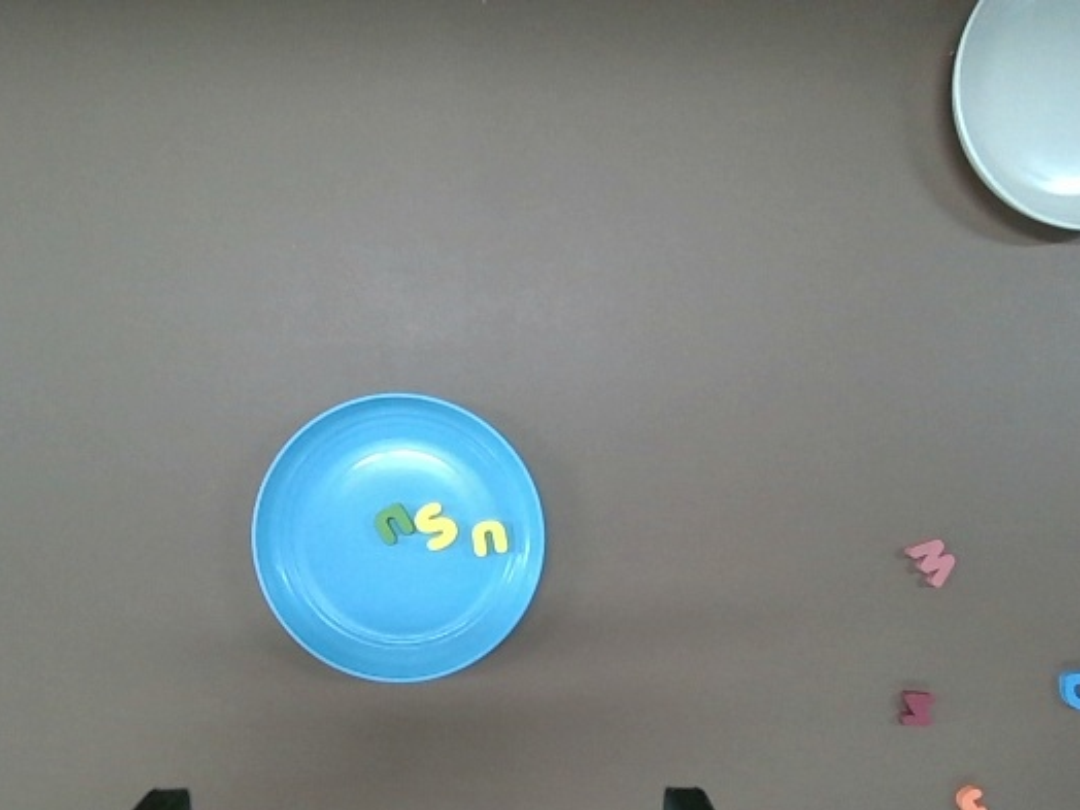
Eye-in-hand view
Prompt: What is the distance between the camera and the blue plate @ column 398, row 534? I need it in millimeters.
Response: Approx. 556 millimeters.

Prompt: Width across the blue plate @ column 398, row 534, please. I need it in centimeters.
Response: Approx. 19.7 centimeters.

